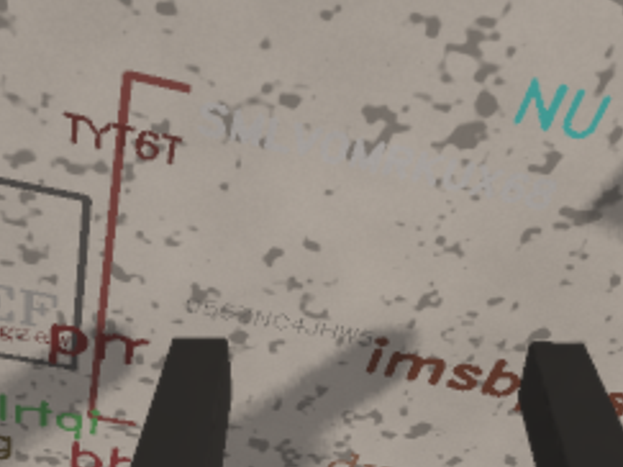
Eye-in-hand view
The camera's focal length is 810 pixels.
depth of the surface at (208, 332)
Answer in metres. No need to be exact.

0.18 m

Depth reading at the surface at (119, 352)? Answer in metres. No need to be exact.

0.19 m

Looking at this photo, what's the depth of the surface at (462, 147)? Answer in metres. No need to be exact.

0.15 m

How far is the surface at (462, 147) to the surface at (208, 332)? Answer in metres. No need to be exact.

0.07 m

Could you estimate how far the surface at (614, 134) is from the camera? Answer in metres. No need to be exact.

0.15 m

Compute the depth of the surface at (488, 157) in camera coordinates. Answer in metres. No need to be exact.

0.15 m

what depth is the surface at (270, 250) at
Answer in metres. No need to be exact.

0.17 m

